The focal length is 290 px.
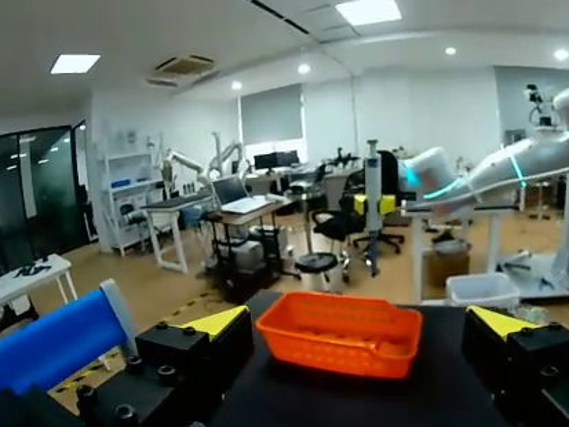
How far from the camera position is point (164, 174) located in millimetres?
2844

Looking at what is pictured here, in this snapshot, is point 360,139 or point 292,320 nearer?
point 292,320

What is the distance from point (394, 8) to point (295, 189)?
211.7 cm

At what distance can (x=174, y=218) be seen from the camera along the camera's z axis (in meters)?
3.076

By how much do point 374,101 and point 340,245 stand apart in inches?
114.57

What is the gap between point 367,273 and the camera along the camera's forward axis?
2.545 m

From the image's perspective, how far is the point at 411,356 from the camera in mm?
394

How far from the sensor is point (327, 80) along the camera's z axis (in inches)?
204.86

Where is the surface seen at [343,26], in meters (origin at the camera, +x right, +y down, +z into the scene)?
(0.587, -2.233, 2.936)

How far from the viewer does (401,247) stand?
3.016 m

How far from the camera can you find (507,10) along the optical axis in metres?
1.825

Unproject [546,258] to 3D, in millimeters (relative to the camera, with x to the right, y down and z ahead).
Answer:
(2186, 423, 1733)

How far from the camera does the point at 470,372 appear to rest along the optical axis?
0.377 meters

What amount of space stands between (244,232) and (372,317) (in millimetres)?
2854

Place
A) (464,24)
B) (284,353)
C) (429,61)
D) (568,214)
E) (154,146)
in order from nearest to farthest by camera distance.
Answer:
(284,353), (568,214), (464,24), (429,61), (154,146)

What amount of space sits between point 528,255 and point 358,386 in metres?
2.426

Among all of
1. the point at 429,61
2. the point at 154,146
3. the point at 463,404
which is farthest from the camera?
the point at 154,146

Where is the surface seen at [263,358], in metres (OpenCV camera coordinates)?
(-0.055, 0.293, 0.546)

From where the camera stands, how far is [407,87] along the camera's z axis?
439.0 cm

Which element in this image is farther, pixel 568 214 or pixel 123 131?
pixel 123 131

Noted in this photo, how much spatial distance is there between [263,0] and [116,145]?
3.308 meters

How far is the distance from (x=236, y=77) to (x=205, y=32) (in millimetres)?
1732

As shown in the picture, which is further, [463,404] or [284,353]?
[284,353]
